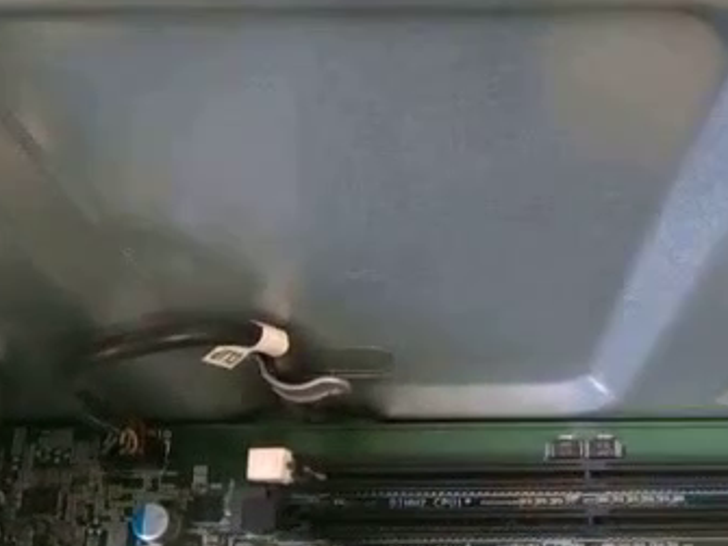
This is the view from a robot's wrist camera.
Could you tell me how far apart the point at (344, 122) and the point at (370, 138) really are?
0.004 m
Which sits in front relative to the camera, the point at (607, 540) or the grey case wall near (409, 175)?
the grey case wall near (409, 175)
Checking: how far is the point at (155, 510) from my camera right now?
0.183 m
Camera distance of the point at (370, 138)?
0.100 m
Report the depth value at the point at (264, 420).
0.197 m
